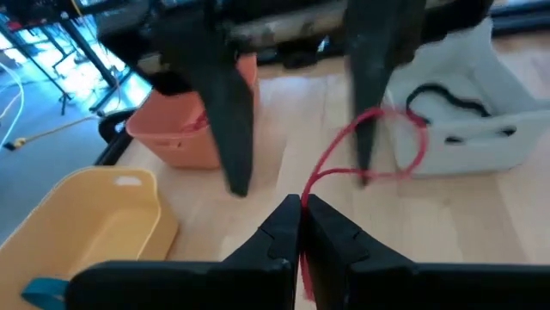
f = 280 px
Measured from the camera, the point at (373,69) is 9.9 cm away.
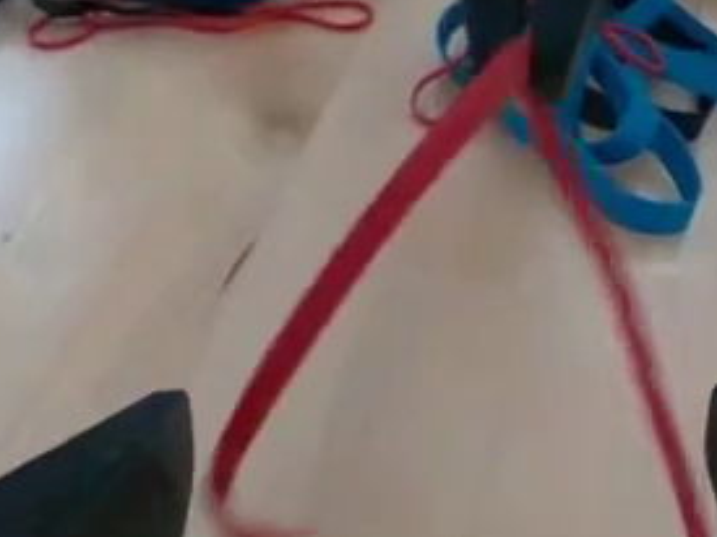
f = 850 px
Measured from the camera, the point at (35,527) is 6.9 cm away.
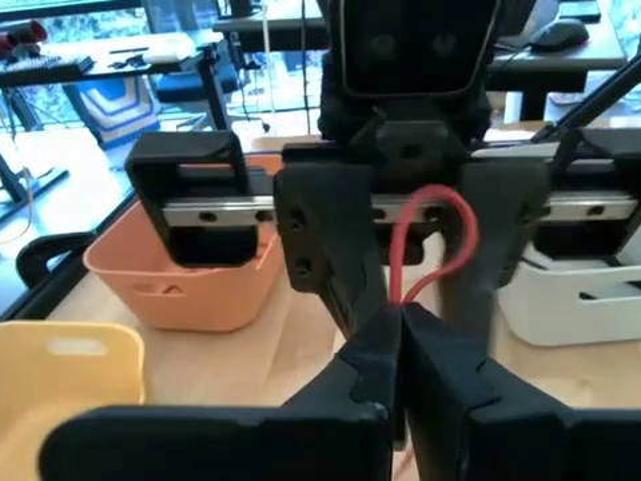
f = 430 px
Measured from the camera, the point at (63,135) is 354.0 cm away.
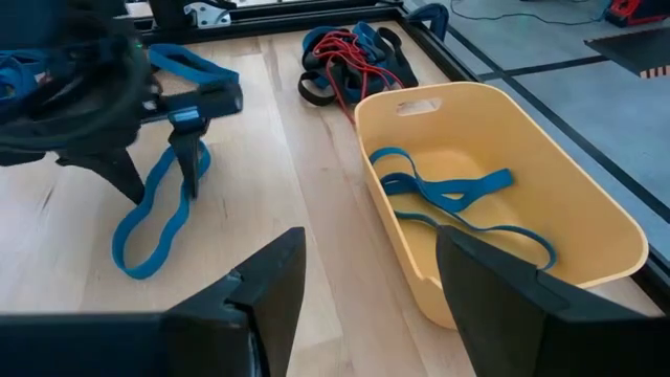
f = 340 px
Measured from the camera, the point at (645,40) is 240.9 cm away.
